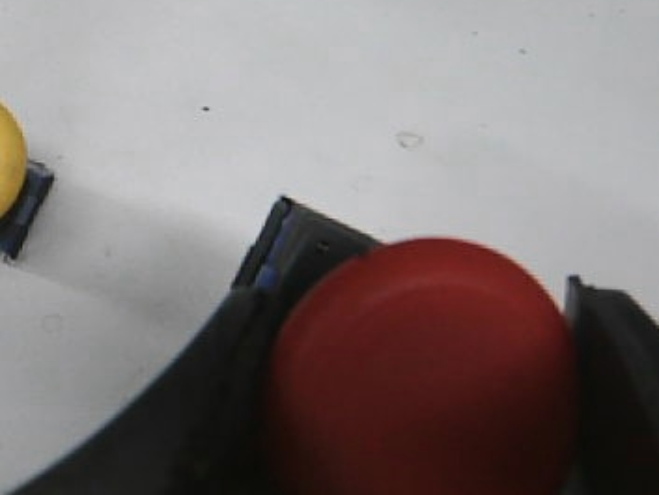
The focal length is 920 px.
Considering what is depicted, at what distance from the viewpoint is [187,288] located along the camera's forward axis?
299 mm

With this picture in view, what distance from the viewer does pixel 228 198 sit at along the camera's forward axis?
0.997 ft

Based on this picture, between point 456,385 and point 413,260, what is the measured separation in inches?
0.61

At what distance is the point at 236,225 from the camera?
0.304 meters

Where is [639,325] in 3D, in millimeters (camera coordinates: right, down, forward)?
(33, 9, 98)

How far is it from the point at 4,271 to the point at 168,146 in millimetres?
60

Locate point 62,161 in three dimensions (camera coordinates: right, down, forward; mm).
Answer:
(-82, -27, 294)

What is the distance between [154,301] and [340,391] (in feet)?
0.651

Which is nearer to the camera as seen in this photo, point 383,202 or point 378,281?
point 378,281

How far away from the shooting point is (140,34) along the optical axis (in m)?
0.302

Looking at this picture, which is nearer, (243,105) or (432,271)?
(432,271)

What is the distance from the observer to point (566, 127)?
0.331m

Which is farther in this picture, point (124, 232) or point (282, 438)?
point (124, 232)

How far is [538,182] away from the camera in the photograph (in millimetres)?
327

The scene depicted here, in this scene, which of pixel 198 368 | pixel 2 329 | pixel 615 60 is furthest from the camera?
pixel 615 60

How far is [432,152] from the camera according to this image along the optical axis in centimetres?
32.0

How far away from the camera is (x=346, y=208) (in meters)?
0.312

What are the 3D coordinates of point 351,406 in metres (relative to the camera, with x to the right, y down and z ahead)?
(0.003, 0.018, 0.106)

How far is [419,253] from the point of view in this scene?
0.372 feet

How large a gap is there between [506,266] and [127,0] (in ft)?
0.734

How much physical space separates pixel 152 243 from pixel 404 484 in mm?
204

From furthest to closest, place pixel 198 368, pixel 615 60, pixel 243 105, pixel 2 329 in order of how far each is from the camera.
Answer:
pixel 615 60 → pixel 243 105 → pixel 2 329 → pixel 198 368

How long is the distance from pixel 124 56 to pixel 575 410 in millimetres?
232
